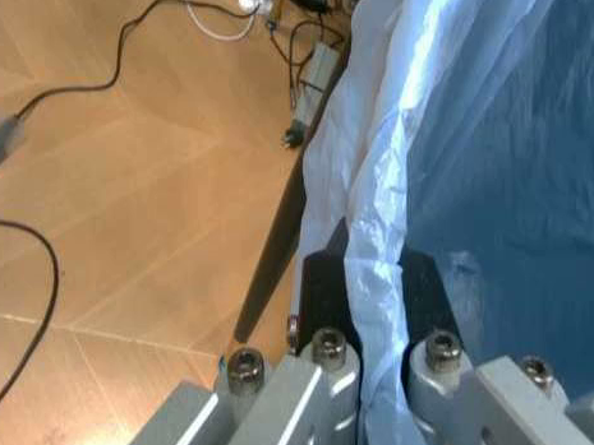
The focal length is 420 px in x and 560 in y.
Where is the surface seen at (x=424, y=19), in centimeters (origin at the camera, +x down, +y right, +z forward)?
(-3.8, 3.3, 10.3)

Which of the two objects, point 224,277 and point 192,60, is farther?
point 192,60

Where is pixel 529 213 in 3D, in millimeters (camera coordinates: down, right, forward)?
(-4, 124, 211)

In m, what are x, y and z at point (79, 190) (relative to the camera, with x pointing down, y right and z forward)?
(-0.046, -0.420, 0.842)

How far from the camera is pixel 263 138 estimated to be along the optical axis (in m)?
1.025

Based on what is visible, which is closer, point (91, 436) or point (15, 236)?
point (91, 436)

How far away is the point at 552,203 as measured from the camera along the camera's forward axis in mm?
203

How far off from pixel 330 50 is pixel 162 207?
1.895ft

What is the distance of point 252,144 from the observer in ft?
3.305

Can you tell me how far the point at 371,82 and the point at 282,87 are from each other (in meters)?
1.022

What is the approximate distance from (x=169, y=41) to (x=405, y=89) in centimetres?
107.6

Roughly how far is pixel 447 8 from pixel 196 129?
0.924m

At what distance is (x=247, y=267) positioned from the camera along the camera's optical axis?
0.870m

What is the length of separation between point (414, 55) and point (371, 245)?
1.47 inches

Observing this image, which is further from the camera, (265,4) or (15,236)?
(265,4)

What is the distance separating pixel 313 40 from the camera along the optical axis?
123.0 cm

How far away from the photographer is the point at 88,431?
672 millimetres

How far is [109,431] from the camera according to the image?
68.0 cm

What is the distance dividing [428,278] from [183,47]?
1.075 metres

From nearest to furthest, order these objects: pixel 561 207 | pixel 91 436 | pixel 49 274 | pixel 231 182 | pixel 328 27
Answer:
pixel 561 207
pixel 91 436
pixel 49 274
pixel 231 182
pixel 328 27

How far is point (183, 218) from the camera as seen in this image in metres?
0.875

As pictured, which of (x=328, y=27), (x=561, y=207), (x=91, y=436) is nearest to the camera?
(x=561, y=207)

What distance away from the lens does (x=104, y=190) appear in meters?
0.856
